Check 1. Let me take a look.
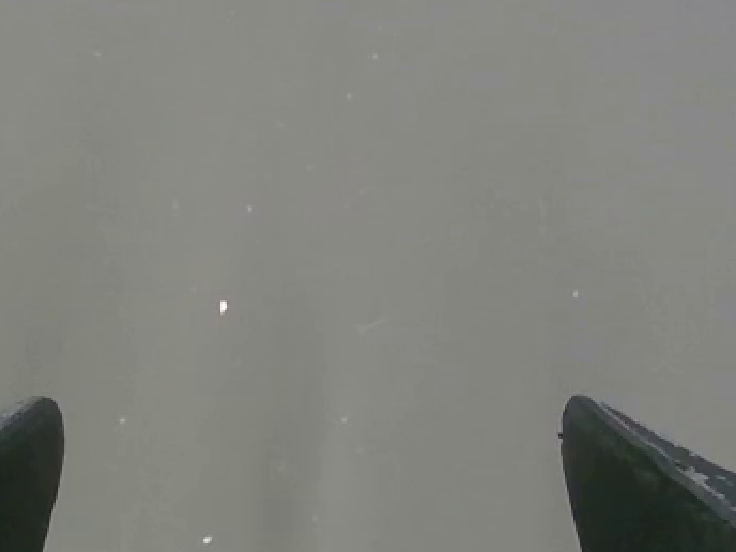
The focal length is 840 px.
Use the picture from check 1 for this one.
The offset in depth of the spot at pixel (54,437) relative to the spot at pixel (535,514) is -22.9 cm.
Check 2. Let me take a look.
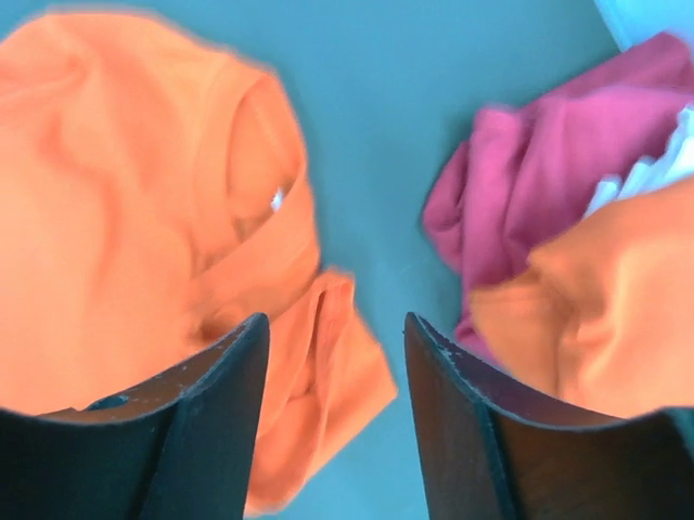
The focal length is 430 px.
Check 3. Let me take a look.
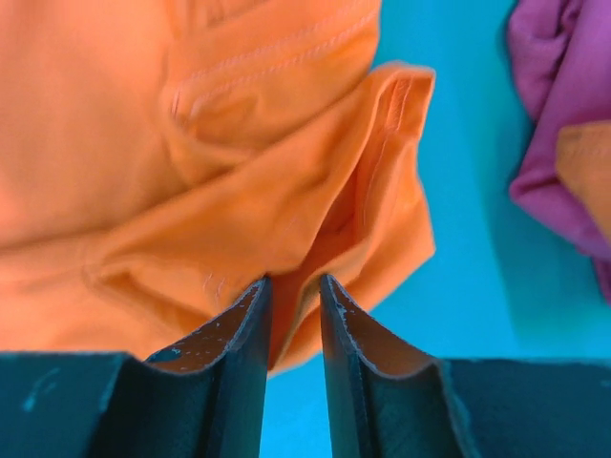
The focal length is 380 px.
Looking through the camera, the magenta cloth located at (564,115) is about 18.6 cm away.
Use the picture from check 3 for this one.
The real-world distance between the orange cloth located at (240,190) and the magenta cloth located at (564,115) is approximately 16.6 cm.
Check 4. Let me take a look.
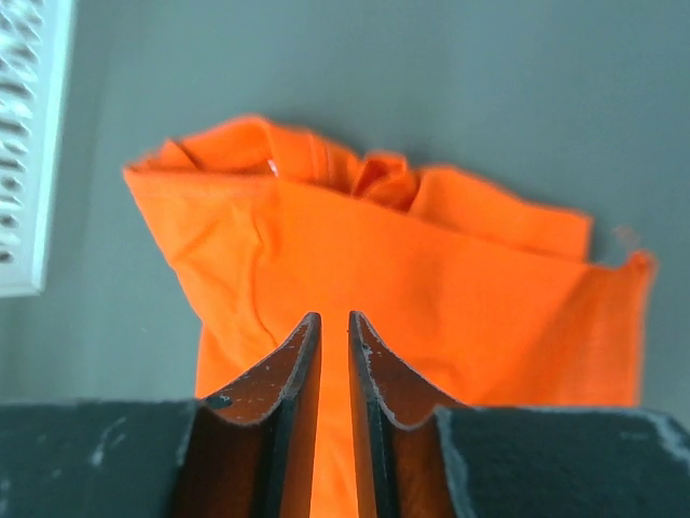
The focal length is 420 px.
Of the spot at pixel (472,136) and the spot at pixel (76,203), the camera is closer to the spot at pixel (472,136).
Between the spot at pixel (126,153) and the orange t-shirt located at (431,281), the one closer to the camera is the orange t-shirt located at (431,281).
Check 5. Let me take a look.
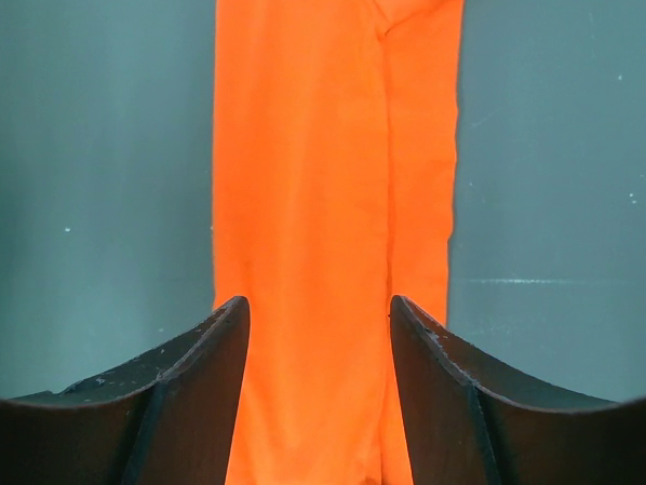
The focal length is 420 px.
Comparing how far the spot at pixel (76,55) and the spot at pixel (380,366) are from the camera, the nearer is the spot at pixel (380,366).
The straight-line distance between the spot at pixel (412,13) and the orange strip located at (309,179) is 14.1 cm.
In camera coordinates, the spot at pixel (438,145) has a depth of 30.9 cm.
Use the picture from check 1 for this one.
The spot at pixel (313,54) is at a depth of 44.6 cm.
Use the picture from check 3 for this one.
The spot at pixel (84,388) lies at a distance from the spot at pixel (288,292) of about 13.5 cm.
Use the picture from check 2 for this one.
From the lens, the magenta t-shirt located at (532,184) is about 25.6 cm away.
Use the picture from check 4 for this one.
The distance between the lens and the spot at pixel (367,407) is 7.2 cm.
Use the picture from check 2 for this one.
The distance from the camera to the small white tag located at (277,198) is 28.2 cm.
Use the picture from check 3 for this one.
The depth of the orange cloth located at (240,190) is 16.0 cm.
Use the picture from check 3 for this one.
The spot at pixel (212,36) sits 15.4 cm from the camera.
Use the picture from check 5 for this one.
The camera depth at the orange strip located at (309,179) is 31.9 cm.
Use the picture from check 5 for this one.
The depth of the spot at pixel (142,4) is 35.9 cm.
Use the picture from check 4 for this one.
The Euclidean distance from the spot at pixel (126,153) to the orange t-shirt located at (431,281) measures 21.1 cm.
